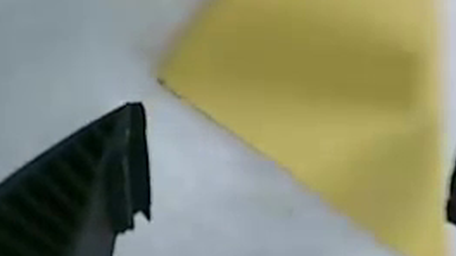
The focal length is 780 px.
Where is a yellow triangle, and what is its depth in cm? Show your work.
Location: (346, 14)
Edge pixels: (191, 18), (443, 13)
Size in pixels = sqrt((443 - 191)**2 + (18 - 13)**2) = 252 px
True size ~ 4.5 cm
Distance from the camera = focal length * true size / size in pixels = 780 * 4.5 / 252 = 13.9 cm
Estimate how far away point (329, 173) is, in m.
0.152
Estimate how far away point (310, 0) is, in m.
0.140
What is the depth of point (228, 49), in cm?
14.3
